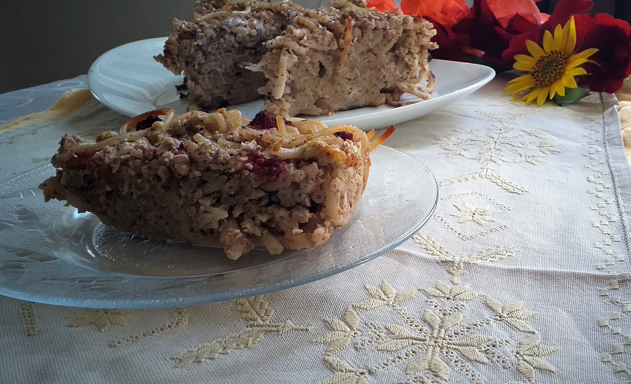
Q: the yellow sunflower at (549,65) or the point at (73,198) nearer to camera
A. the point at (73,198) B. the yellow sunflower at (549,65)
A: A
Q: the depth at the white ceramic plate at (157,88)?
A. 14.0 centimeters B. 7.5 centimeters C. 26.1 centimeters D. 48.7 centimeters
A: D
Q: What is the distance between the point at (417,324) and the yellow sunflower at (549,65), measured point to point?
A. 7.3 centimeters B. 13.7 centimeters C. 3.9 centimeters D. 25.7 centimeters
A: D
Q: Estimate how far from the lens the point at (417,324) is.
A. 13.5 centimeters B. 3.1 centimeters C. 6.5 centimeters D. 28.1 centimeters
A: D
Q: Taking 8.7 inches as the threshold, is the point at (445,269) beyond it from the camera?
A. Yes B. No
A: A
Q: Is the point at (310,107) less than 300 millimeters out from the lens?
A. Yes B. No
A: B
